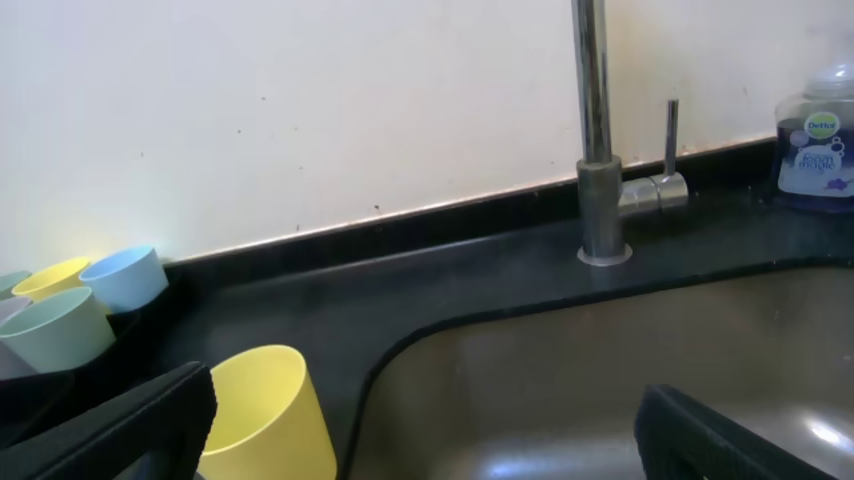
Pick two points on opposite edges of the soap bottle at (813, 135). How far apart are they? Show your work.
Real size ≈ 11.6 cm
Opposite edges: (813, 78), (813, 210)
Size in pixels = 210 - 78 = 132 px
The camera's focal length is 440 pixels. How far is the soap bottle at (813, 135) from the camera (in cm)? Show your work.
Depth = focal length * real size / size in pixels = 440 * 11.6 / 132 = 38.7 cm
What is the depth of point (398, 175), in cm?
47.9
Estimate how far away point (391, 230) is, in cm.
49.5
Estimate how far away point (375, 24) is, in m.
0.416
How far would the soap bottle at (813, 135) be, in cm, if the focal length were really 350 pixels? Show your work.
Depth = focal length * real size / size in pixels = 350 * 11.6 / 132 = 30.8 cm
